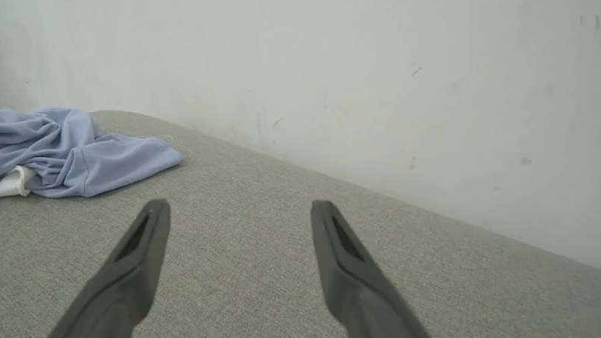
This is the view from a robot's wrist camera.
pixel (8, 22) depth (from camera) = 0.92 meters.
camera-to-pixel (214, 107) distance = 0.69 meters.
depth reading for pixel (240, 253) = 0.32 meters.
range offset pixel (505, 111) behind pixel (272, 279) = 0.18 meters.
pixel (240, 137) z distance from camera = 0.70 meters.
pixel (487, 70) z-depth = 0.47 meters.
